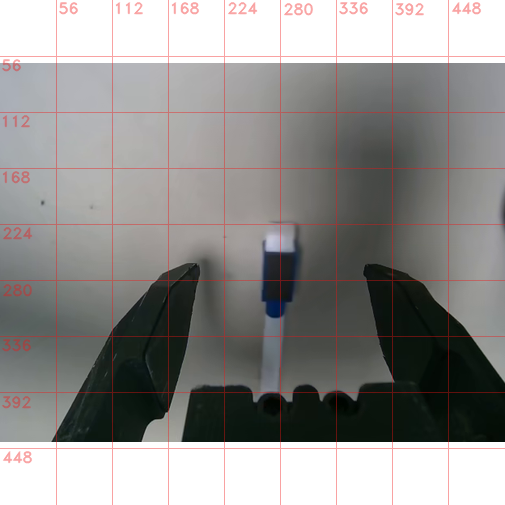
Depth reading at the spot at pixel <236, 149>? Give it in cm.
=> 10.3 cm
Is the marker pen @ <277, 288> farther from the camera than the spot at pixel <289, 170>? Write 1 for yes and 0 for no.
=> 1
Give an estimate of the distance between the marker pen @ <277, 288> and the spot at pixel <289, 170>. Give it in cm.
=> 4.9 cm
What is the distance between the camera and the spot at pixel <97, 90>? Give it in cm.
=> 9.5 cm
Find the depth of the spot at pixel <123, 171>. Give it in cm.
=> 10.8 cm
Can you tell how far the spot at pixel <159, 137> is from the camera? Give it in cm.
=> 10.2 cm
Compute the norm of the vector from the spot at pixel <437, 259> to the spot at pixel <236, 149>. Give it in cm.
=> 8.7 cm
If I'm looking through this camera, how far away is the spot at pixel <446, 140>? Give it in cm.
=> 10.0 cm
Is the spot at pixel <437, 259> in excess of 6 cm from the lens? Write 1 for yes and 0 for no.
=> 1
